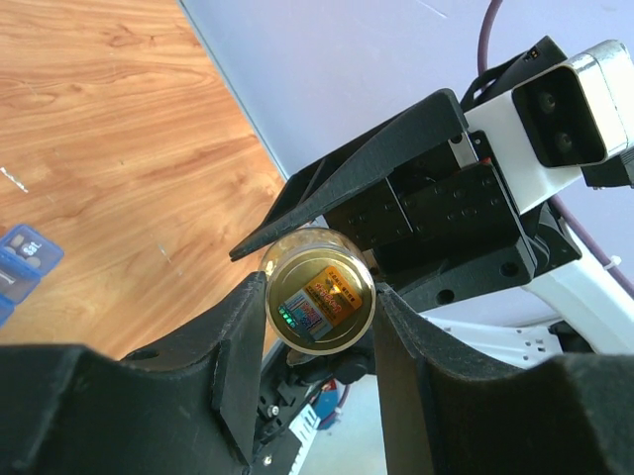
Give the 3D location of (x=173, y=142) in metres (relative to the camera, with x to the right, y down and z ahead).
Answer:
(-0.190, -0.125, 0.490)

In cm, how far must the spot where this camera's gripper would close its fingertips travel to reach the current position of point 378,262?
9.2

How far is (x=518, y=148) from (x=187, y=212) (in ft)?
1.259

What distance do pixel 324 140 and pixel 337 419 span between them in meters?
0.469

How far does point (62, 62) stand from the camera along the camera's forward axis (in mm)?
402

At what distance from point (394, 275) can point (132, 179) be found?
1.092ft

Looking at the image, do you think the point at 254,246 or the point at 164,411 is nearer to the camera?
the point at 164,411

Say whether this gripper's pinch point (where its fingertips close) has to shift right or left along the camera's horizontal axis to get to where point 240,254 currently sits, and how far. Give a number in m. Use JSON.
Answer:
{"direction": "left", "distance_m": 0.037}

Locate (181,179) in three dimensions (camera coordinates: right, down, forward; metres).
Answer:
(-0.175, -0.076, 0.479)

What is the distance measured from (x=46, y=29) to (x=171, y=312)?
32.4cm

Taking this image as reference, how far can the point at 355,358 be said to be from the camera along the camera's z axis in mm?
422

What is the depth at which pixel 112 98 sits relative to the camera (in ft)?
1.434

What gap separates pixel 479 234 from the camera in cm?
19.5

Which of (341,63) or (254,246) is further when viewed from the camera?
(341,63)

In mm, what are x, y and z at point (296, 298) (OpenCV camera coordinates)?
(-9, 20, 137)

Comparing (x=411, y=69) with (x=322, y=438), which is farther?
(x=411, y=69)

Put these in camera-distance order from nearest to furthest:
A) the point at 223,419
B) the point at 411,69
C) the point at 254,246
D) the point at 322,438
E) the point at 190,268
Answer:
the point at 223,419, the point at 254,246, the point at 190,268, the point at 322,438, the point at 411,69

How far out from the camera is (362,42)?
619mm

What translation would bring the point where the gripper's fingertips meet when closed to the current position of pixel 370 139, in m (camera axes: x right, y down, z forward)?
(0.023, -0.066, 0.030)

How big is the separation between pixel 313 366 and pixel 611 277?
1.061 ft

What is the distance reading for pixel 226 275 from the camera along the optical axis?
484 mm

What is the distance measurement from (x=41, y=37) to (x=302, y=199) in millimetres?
398

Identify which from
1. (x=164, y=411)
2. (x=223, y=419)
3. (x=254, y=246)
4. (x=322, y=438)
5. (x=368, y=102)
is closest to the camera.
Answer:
(x=164, y=411)

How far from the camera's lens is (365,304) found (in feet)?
0.451

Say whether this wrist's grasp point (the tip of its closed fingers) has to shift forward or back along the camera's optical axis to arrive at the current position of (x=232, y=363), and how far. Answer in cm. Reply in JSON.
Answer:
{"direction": "back", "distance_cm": 6.0}

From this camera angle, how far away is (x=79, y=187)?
1.213 ft

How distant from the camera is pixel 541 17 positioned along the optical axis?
52.5 centimetres
